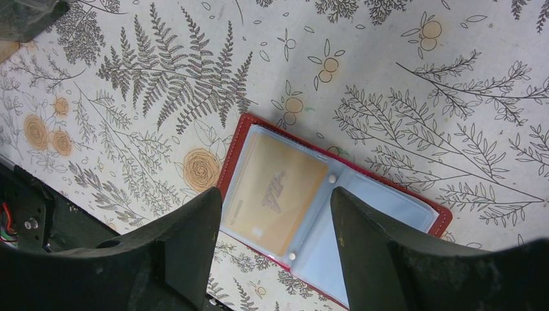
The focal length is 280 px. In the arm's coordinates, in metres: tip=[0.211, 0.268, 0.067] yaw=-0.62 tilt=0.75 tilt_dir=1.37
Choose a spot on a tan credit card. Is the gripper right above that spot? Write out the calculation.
Tan credit card: at (281, 174)
Where the gripper would land: (302, 170)
Offset right in the picture ≈ -0.016 m
Offset up in the picture ≈ -0.004 m
Picture right, in the arm's axes = (cos(yaw), sin(yaw)) = (cos(-0.62), sin(-0.62)) = (0.814, -0.581)
Picture up, in the arm's axes = (-sin(yaw), cos(yaw)) = (0.581, 0.814)
Move = offset right × picture right + offset up × picture up = -0.016 × (0.814, -0.581) + (-0.004) × (0.581, 0.814) = (-0.015, 0.006) m
New position = tip + move = (0.211, 0.268) + (-0.015, 0.006) = (0.196, 0.274) m
Distance to move = √((-0.015)² + 0.006²) = 0.016 m
Lined up (within 0.02 m)? 0.016 < 0.02, so yes
